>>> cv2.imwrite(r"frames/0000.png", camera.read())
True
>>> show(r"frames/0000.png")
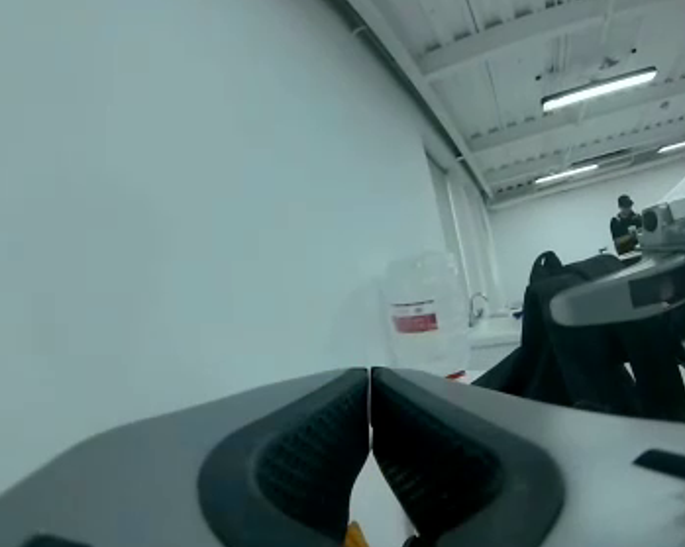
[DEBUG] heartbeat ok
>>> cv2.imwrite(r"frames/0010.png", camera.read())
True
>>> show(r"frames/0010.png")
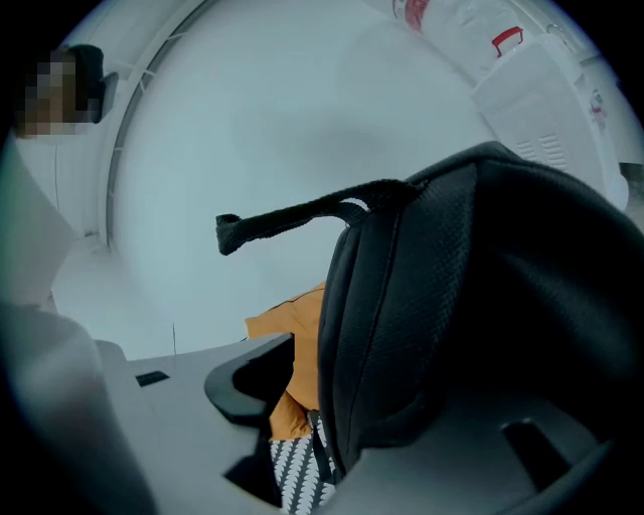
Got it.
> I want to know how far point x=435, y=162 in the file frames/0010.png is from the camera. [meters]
0.34
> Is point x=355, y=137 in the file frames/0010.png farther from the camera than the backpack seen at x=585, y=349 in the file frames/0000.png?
yes
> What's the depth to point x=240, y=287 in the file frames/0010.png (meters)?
0.63
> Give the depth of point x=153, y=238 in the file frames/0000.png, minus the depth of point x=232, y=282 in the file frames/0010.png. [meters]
-0.09
